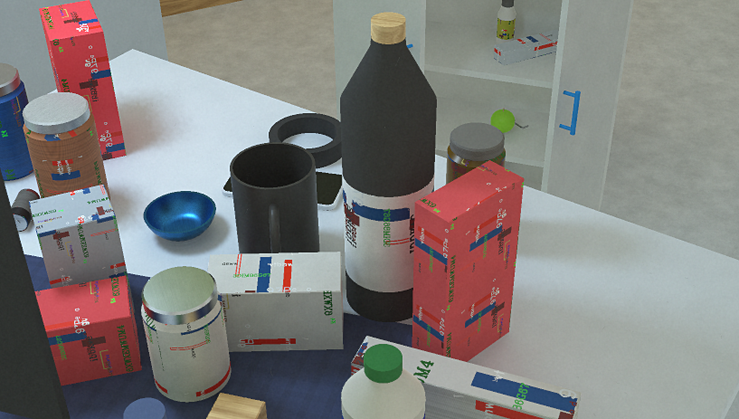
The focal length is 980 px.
The camera depth at the jar at (185, 333) is 85.1 cm.
In camera coordinates, the point at (483, 133) has a depth of 103.7 cm.
Measured from the camera, the point at (680, 188) is 281.6 cm away.
